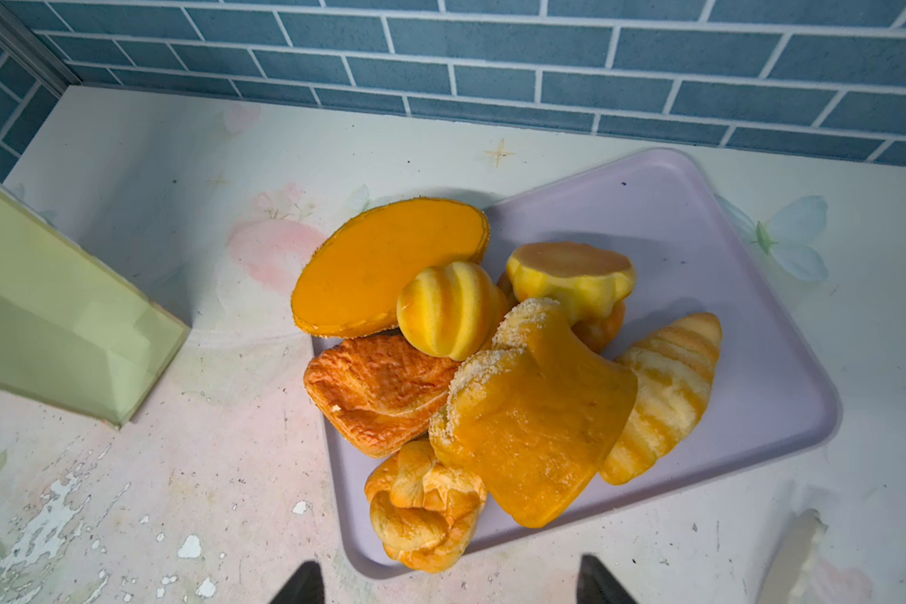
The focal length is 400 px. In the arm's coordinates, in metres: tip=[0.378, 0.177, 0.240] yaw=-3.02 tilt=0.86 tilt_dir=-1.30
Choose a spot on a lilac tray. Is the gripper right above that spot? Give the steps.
Lilac tray: at (640, 207)
Where the gripper would land: (490, 540)
Error right in the picture ≈ 0.152 m
Error up in the picture ≈ 0.266 m
Picture right, in the arm's axes = (cos(yaw), sin(yaw)) = (cos(-3.02), sin(-3.02)) = (-0.993, -0.121)
Picture up, in the arm's axes = (-sin(yaw), cos(yaw)) = (0.121, -0.993)
Move = error right × picture right + error up × picture up = 0.152 × (-0.993, -0.121) + 0.266 × (0.121, -0.993) = (-0.119, -0.283) m
Target = tip + move = (0.378, 0.177) + (-0.119, -0.283) = (0.259, -0.106) m
Distance to move = √((-0.119)² + (-0.283)²) = 0.307 m
Lined up (within 0.02 m)? 0.307 ≥ 0.02, so no
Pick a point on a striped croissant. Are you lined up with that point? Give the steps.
Striped croissant: at (671, 362)
Where the gripper would land: (490, 540)
Error right in the picture ≈ 0.133 m
Error up in the picture ≈ 0.109 m
Picture right, in the arm's axes = (cos(yaw), sin(yaw)) = (cos(-3.02), sin(-3.02)) = (-0.993, -0.121)
Picture up, in the arm's axes = (-sin(yaw), cos(yaw)) = (0.121, -0.993)
Move = error right × picture right + error up × picture up = 0.133 × (-0.993, -0.121) + 0.109 × (0.121, -0.993) = (-0.119, -0.124) m
Target = tip + move = (0.378, 0.177) + (-0.119, -0.124) = (0.259, 0.053) m
Distance to move = √((-0.119)² + (-0.124)²) = 0.172 m
Lined up (within 0.02 m)? 0.172 ≥ 0.02, so no
